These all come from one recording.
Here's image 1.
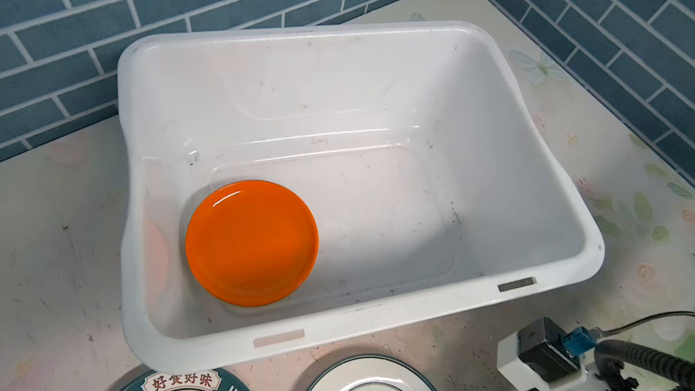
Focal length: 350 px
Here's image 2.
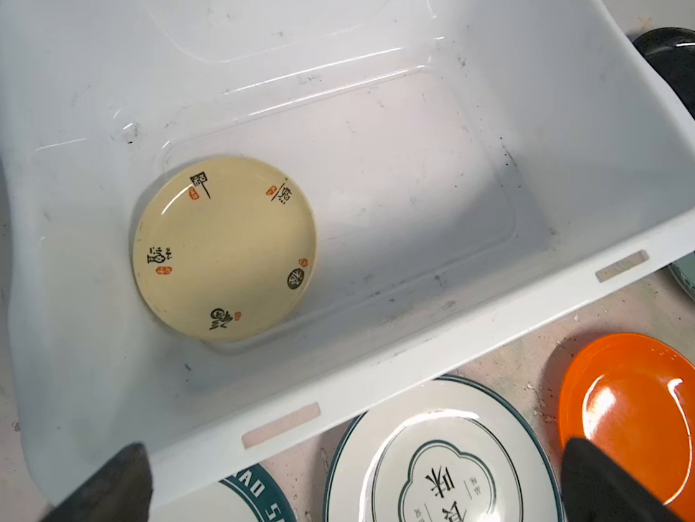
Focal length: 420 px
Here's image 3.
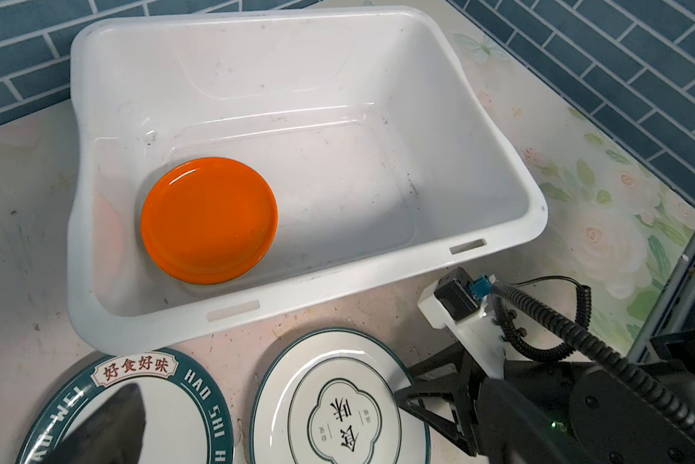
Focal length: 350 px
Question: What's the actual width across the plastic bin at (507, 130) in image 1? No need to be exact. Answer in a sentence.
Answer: That'd be about 0.42 meters.

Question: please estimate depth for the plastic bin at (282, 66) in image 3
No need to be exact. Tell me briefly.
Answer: Roughly 0.47 meters from the viewpoint.

